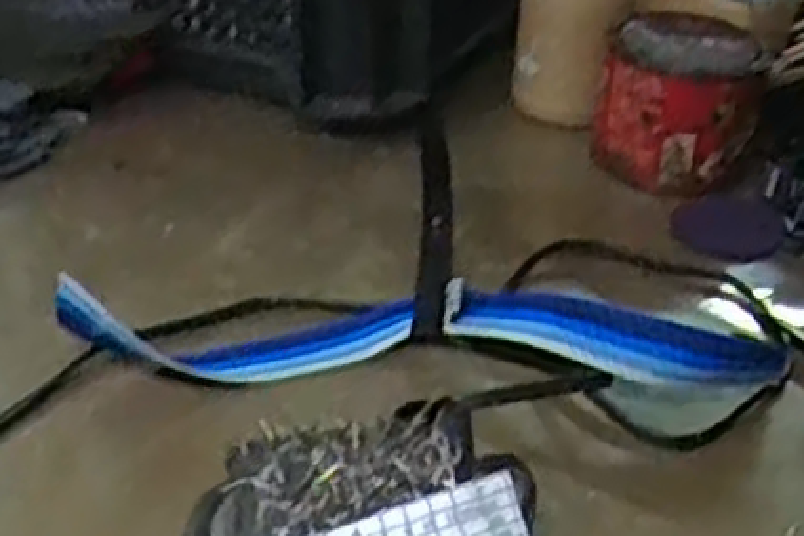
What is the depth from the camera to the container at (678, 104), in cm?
82.2
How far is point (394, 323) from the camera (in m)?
0.602
